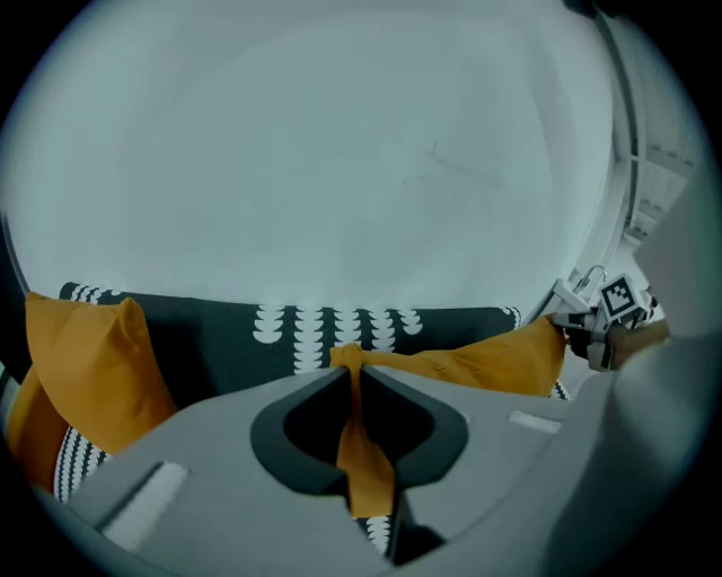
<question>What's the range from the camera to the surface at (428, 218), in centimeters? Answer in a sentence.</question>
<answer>That's 29.5 centimetres.</answer>
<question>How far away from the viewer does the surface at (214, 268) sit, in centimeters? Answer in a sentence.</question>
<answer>It's roughly 24.4 centimetres from the lens.</answer>
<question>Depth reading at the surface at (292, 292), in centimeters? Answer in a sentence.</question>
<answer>The depth is 28.8 centimetres.</answer>
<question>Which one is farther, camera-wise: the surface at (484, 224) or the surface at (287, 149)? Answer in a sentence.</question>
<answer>It's the surface at (484, 224).</answer>
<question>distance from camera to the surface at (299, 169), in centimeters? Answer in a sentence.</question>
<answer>The depth is 22.3 centimetres.</answer>
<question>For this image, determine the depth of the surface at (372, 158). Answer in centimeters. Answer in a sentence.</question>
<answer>It's roughly 23.5 centimetres from the lens.</answer>
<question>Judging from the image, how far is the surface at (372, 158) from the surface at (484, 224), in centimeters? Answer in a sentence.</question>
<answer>It's about 28.3 centimetres.</answer>
